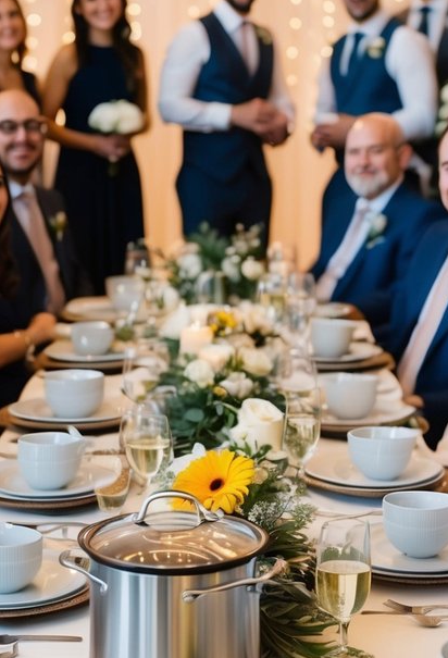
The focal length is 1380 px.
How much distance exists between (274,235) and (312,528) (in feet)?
17.7

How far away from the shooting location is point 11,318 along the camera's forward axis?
3.74 meters

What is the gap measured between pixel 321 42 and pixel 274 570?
6063 mm

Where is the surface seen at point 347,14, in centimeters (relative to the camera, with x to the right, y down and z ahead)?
(62, -158, 701)

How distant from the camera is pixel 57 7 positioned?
6.95 metres

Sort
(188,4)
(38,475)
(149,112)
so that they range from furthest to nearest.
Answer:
(188,4) > (149,112) > (38,475)

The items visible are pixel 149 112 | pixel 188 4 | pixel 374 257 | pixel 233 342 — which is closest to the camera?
pixel 233 342

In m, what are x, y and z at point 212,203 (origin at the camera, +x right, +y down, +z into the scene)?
(-0.05, -0.55, 6.11)

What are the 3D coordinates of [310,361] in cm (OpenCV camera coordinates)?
(16, 6, 254)

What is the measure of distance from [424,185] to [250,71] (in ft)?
3.04

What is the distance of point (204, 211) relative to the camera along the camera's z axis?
6130 millimetres

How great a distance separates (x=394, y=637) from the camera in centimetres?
161

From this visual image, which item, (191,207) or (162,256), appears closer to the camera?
(162,256)

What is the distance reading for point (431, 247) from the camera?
4161 millimetres

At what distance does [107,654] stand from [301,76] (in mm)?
6096

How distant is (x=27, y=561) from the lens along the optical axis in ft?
5.54

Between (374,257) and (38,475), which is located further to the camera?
(374,257)

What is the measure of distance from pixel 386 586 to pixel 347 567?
1.01 feet

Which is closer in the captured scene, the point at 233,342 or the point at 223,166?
the point at 233,342

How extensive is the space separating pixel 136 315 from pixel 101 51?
9.09 feet

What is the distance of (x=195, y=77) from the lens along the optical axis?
6.08 metres

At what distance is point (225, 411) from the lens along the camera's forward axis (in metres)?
2.25

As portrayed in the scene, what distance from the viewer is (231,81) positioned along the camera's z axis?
6.05m
